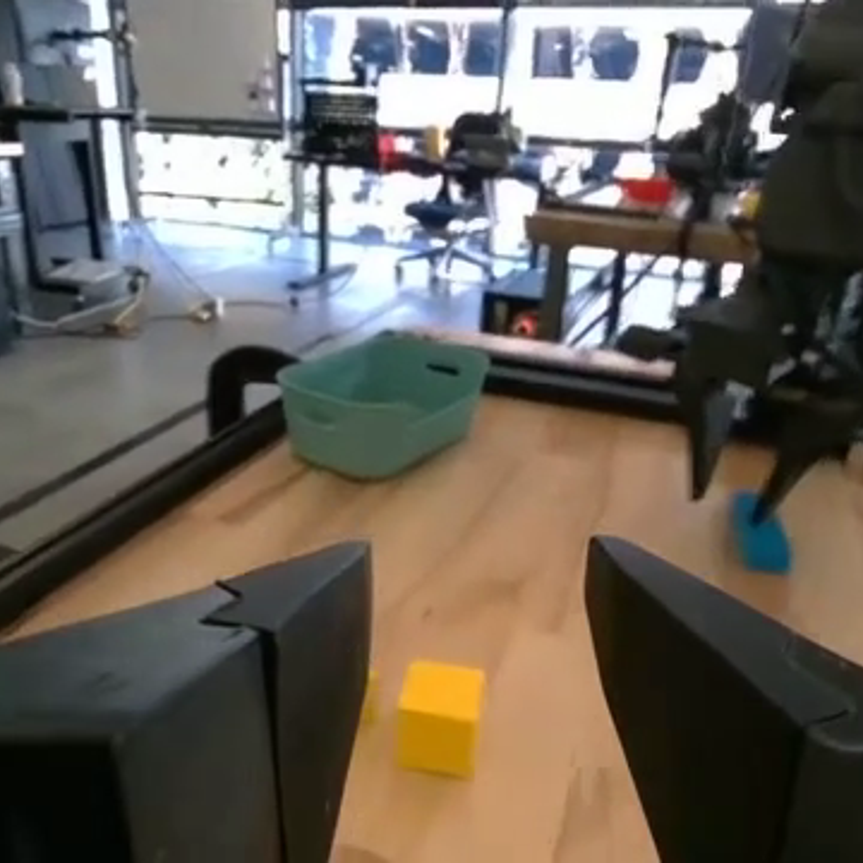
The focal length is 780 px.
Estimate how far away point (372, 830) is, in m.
0.28
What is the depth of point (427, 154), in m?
4.02
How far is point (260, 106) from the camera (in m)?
4.51
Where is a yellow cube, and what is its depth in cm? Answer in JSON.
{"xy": [442, 686], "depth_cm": 30.4}
